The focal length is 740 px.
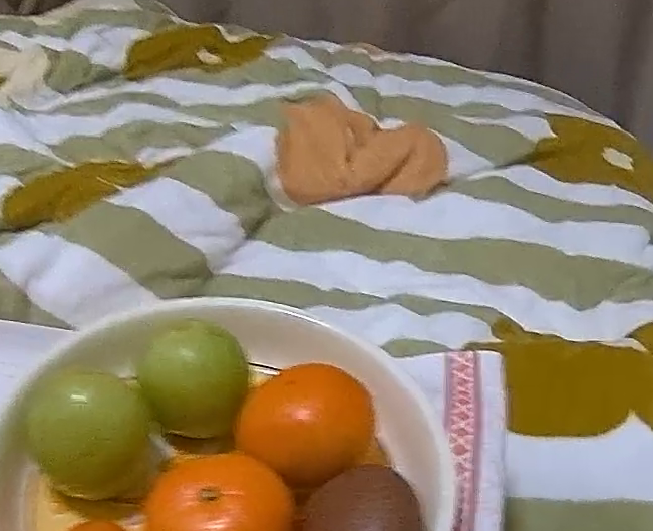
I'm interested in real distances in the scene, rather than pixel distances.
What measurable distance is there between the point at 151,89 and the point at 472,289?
0.595 metres

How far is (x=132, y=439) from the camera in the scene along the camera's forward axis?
0.948ft

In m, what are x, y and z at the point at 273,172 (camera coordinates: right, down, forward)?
(-0.060, -0.107, 0.855)

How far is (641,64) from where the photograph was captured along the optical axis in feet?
4.198

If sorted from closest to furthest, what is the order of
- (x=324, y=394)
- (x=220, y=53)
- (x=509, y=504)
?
(x=324, y=394)
(x=509, y=504)
(x=220, y=53)

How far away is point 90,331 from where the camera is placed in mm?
348

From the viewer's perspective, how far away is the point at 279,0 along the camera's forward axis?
1417 mm

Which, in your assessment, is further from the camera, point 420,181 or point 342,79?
point 342,79

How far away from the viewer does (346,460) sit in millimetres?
294

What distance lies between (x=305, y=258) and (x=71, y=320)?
0.257 meters

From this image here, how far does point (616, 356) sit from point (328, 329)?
28.8cm

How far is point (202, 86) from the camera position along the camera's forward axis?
1097 mm

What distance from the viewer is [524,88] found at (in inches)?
47.53

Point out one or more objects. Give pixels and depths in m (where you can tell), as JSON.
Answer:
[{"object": "orange", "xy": [220, 524], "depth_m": 0.252}, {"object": "plate", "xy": [435, 502]}]

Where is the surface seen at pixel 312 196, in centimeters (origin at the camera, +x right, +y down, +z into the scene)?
(-1.6, -8.1, 87.6)

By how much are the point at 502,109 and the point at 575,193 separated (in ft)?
0.812

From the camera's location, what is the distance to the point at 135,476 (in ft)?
0.968

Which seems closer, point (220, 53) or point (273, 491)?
point (273, 491)
